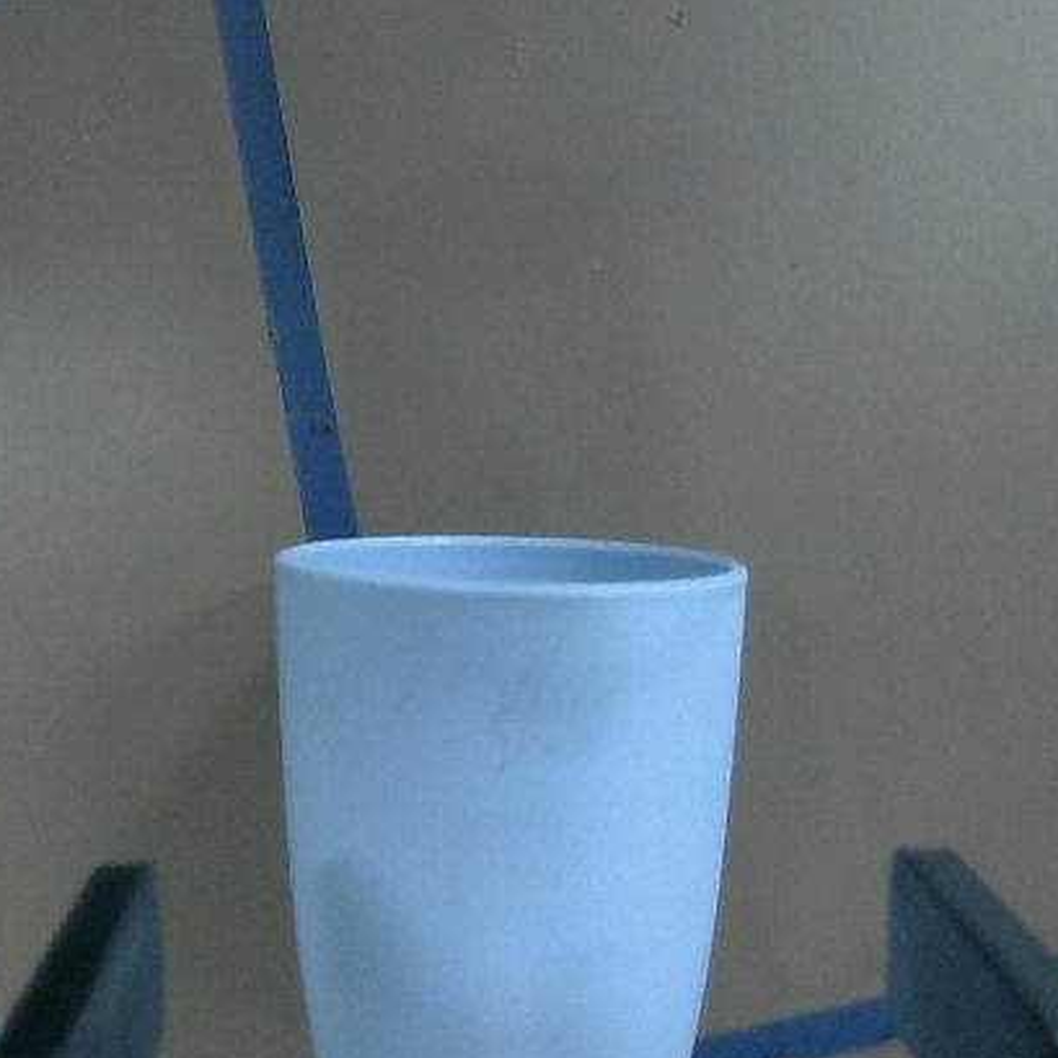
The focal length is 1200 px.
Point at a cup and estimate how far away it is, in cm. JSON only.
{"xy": [510, 707], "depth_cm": 17.0}
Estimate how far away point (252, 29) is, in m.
0.24
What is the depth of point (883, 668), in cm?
25.1
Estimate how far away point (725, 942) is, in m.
0.24
